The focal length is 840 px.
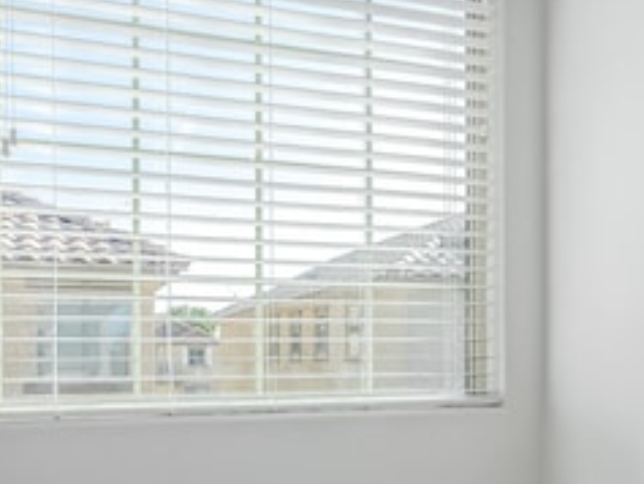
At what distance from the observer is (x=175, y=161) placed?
1.84 metres

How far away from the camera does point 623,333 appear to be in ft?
5.78

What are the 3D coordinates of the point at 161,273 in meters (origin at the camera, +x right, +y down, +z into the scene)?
(-0.33, 0.07, 1.79)

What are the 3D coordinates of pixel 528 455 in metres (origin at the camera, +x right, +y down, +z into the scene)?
(0.51, 0.53, 2.00)

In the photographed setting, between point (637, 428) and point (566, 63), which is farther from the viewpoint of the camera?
point (566, 63)

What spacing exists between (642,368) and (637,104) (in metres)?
0.55

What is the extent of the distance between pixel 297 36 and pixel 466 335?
2.63 feet

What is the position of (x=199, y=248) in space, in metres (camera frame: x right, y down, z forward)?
(-0.26, 0.02, 1.83)

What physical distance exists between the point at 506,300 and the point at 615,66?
0.58 metres

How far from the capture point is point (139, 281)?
69.8 inches

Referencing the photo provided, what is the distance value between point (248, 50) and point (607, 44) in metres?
0.79

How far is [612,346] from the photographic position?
179cm

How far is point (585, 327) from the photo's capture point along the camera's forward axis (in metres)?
1.90

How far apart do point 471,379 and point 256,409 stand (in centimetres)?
56

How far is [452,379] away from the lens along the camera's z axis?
204 centimetres

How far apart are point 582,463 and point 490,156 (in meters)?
0.78

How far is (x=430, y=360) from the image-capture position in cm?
202

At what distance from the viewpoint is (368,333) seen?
197 centimetres

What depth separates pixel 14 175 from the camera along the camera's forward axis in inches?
68.1
